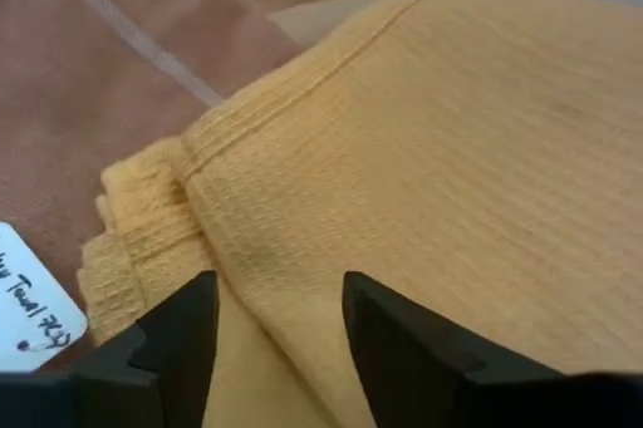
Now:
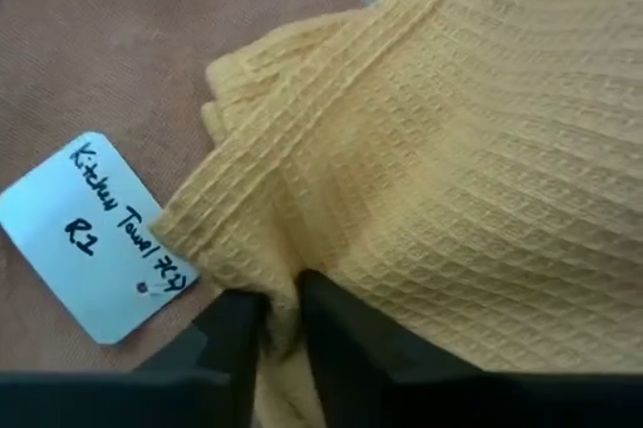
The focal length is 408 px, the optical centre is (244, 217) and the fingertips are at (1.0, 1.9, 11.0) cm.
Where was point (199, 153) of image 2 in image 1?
[91, 234]
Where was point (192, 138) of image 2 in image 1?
[87, 223]
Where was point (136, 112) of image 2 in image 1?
[38, 203]
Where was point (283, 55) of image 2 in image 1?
[161, 160]
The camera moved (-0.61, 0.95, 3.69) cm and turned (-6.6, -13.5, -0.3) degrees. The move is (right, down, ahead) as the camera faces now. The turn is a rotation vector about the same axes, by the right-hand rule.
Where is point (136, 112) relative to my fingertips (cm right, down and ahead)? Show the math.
Same point in image 1: (38, 203)
Lens distortion: small
Without the rotation = (38, 203) rotated by (6.6, 13.5, 0.3) degrees = (146, 158)
Parallax in y = 158 - 112 = 46 px
Pixels from centre = 158 - 217 = -59 px
Depth = (focal length * move down - pixels from centre * move ahead) / parallax = (408 * 0.95 - (-59) * 3.69) / 46 = (387.6 - (-217.71)) / 46 = 605.31 / 46 = 13.2 cm
Right of the camera = (x - centre x) * depth / focal length = (136 - 244) * 13.2 / 408 = -3.5 cm
Down from the camera = (y - centre y) * depth / focal length = (112 - 217) * 13.2 / 408 = -3.4 cm
From the fingertips = (right, down, depth) - fingertips = (-3.5, -3.4, 13.2) - (1.0, 1.9, 11.0) = (-4.5, -5.3, 2.2) cm
Between the fingers? no
